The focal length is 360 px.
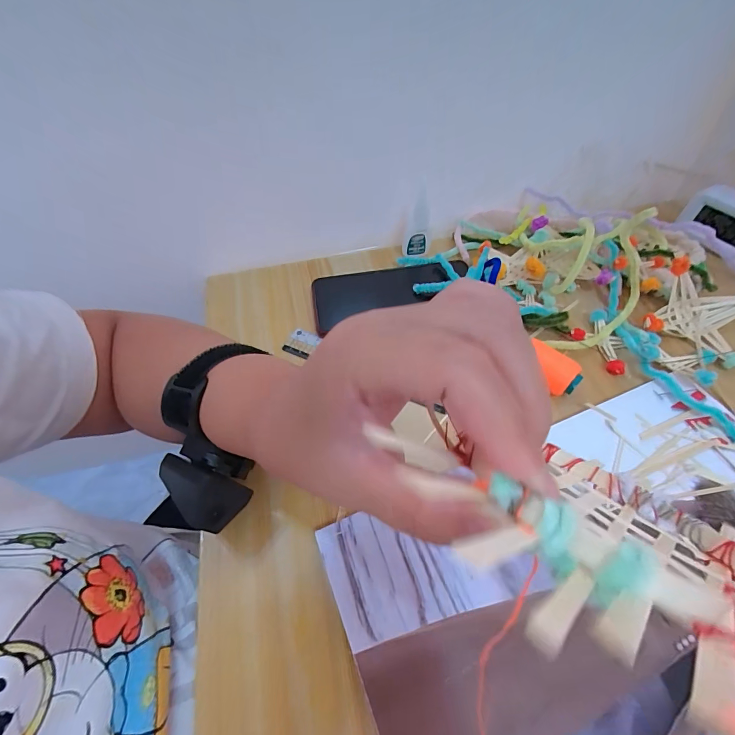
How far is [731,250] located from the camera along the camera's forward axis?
1.238 feet

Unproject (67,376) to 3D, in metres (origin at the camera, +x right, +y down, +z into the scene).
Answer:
(-0.189, 0.006, 0.229)

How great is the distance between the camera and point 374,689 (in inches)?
7.66

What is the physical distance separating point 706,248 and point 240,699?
55.5 centimetres

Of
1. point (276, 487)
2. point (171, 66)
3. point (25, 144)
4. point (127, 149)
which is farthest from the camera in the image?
point (25, 144)

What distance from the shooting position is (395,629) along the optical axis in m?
0.209

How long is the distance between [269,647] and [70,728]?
0.094 metres

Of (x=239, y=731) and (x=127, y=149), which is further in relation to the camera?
(x=127, y=149)

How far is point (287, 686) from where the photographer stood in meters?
0.199

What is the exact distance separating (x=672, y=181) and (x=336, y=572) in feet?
1.898

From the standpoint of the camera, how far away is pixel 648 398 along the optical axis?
0.295 metres

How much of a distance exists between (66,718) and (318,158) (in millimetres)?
310

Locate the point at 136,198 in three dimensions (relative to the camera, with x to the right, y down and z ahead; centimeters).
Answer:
(-22.5, -16.5, 35.5)

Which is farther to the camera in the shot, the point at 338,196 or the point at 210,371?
the point at 338,196

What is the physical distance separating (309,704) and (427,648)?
0.224ft

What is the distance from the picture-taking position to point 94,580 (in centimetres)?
17.7

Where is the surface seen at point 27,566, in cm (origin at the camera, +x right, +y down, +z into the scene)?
(-14.7, 8.6, 15.8)

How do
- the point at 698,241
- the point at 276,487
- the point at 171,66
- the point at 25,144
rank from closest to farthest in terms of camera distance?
the point at 171,66, the point at 276,487, the point at 25,144, the point at 698,241

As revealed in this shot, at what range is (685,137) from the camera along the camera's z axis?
42.0 centimetres

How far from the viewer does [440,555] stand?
0.229m

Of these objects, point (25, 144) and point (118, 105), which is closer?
point (118, 105)

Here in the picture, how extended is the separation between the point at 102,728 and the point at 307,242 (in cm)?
38.0

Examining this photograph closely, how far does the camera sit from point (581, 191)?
464mm
